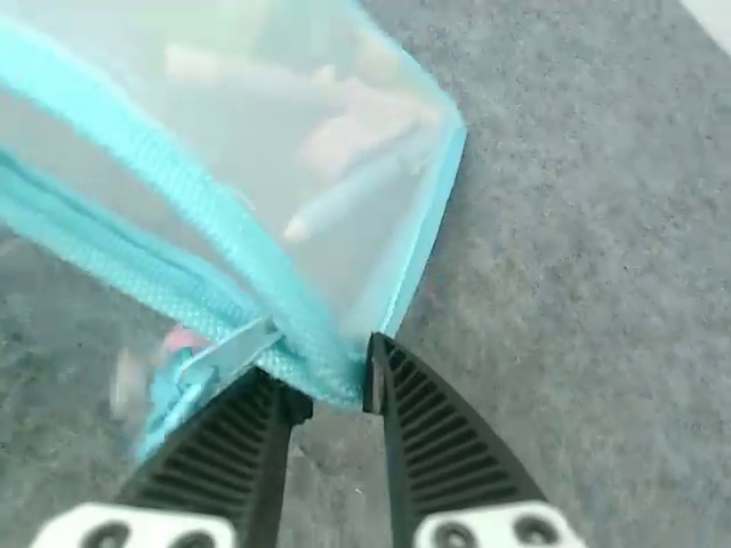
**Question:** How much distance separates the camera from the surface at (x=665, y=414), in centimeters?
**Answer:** Somewhere near 27.4 centimeters.

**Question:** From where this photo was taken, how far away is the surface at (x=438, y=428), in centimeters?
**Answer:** About 9.7 centimeters from the camera.

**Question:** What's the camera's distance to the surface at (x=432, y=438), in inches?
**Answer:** About 3.7 inches.

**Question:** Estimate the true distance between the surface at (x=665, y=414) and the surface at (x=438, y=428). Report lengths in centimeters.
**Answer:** Just about 23.2 centimeters.

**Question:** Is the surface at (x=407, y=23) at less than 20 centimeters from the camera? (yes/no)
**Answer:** No.

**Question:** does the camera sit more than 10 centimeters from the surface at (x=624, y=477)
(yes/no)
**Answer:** Yes.

